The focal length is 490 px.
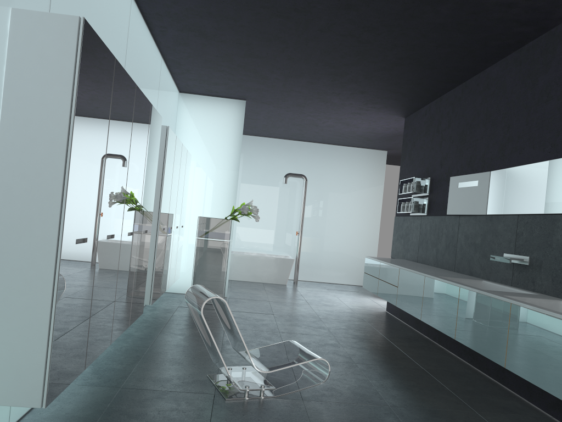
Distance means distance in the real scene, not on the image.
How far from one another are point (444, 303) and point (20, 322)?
4073 mm

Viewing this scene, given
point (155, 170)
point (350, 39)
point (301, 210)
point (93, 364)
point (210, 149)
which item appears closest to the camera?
point (93, 364)

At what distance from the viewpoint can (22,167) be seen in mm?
2718

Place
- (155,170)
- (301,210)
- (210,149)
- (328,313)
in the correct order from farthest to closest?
1. (301,210)
2. (210,149)
3. (328,313)
4. (155,170)

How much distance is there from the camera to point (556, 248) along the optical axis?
15.1 feet

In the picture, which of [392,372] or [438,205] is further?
[438,205]

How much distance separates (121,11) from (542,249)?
15.7 feet

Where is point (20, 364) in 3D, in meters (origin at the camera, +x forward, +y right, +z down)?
(2.72, -1.46, 0.80)

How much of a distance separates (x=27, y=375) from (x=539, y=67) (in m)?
5.45

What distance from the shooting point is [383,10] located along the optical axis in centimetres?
498

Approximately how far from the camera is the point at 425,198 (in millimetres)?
7915

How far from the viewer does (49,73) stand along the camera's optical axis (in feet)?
8.95

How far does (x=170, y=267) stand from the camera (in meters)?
7.43

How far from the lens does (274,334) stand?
6652mm

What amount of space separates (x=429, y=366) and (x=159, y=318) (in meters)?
3.67

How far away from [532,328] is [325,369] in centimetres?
180

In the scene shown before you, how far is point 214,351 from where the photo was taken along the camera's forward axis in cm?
424

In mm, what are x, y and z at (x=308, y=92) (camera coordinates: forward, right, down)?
(8341, 466, -2209)

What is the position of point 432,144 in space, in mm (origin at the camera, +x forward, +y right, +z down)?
(7989, 2482, -1269)

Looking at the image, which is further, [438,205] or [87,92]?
[438,205]

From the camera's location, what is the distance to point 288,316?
804 centimetres

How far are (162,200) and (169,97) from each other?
2798mm
